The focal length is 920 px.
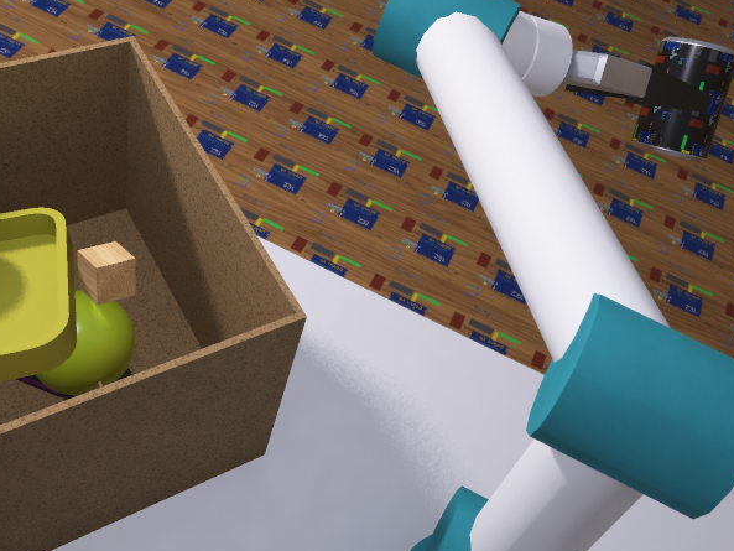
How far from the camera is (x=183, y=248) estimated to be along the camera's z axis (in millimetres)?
798

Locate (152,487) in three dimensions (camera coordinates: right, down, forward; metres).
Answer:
(-0.168, 0.166, 0.725)

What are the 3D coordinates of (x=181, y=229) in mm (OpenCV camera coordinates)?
(-160, -39, 788)

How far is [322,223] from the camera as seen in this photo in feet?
6.20

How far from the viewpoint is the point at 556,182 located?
587 millimetres

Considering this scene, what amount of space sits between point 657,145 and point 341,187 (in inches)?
44.04

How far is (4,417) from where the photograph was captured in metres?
0.77

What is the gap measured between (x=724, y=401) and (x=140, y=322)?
0.54 metres

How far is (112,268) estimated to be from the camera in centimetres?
65.4

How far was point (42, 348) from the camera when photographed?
0.60 meters

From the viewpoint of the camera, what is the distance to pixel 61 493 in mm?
644

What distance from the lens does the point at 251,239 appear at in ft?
2.16

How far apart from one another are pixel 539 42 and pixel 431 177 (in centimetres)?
125.5

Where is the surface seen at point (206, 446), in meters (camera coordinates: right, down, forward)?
(-0.125, 0.132, 0.717)

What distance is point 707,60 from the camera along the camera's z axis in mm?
871

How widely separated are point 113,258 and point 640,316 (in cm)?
36.9
